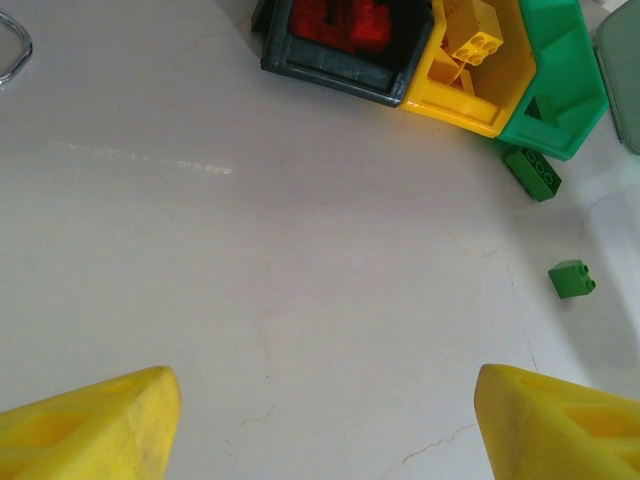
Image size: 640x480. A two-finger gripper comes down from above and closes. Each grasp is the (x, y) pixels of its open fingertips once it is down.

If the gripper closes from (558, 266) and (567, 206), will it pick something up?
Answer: No

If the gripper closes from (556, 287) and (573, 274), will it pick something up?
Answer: Yes

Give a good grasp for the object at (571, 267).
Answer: [[552, 258], [573, 306]]

